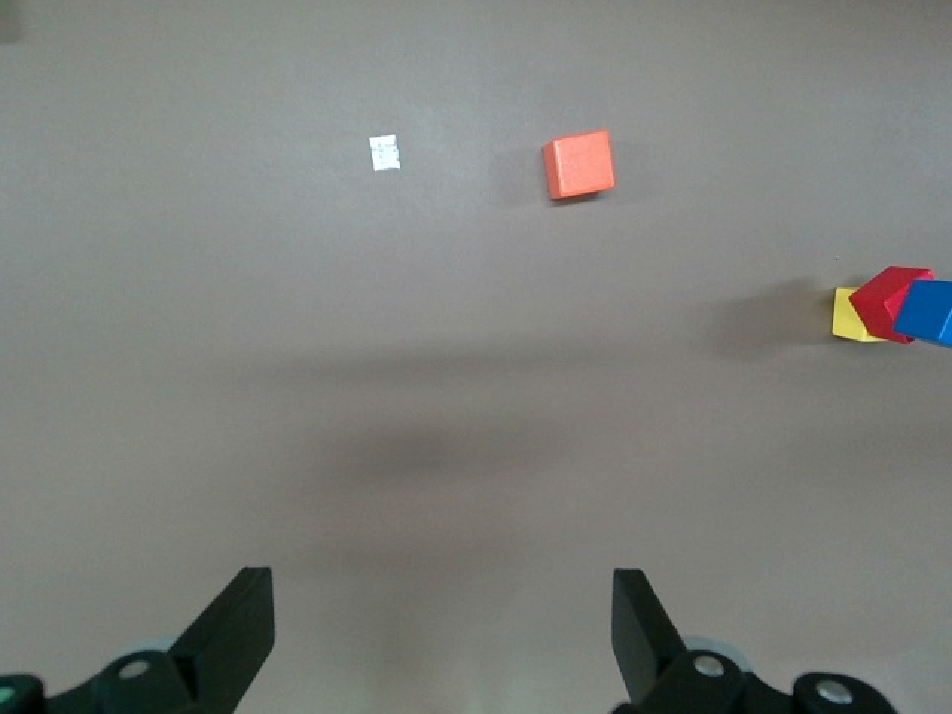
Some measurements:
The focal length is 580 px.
TCP to the orange cube at (580, 167) along tool axis:
0.358 meters
gripper aim correction toward the orange cube at (580, 167):
Right: 0.097 meters / up: 0.203 meters
